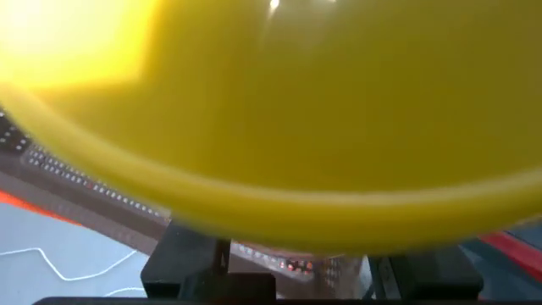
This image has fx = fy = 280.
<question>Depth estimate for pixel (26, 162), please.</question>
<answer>16.1 in</answer>
